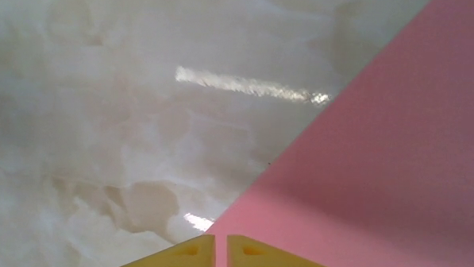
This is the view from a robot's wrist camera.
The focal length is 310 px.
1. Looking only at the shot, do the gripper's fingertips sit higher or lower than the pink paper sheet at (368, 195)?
Lower
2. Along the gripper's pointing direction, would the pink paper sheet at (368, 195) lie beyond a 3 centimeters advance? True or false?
False
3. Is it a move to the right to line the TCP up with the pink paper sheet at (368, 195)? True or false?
True
